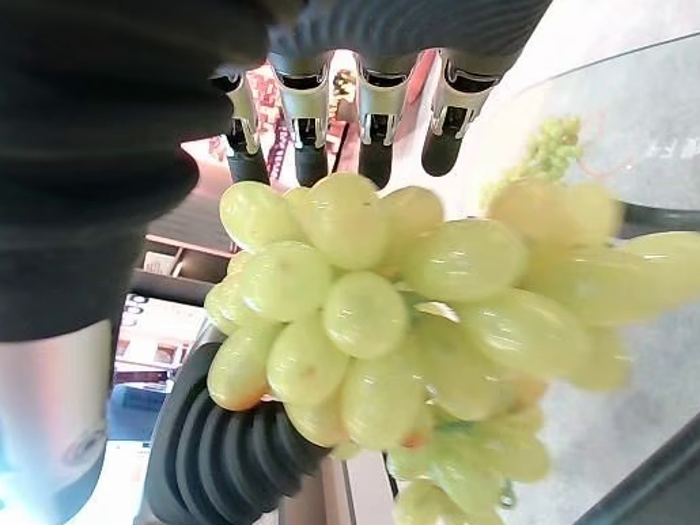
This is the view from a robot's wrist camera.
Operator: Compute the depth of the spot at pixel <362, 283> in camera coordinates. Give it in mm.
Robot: 97
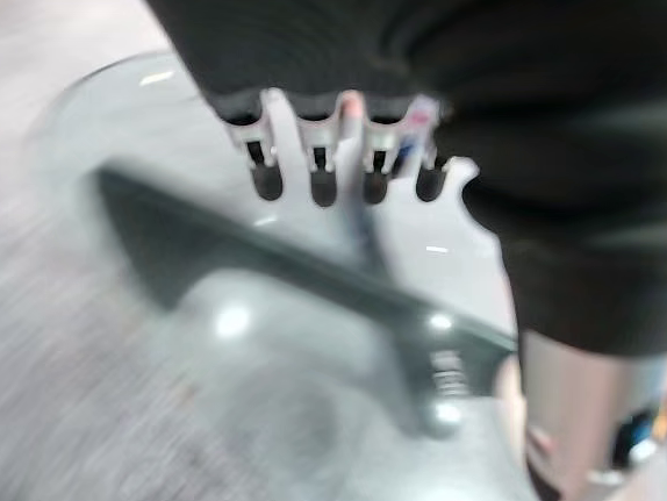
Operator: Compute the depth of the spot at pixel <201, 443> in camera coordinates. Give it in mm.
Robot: 624
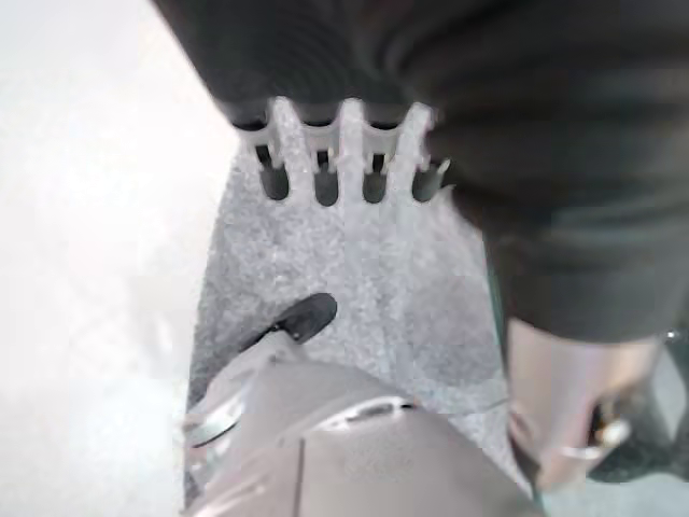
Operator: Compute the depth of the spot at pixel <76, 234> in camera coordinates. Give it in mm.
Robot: 563
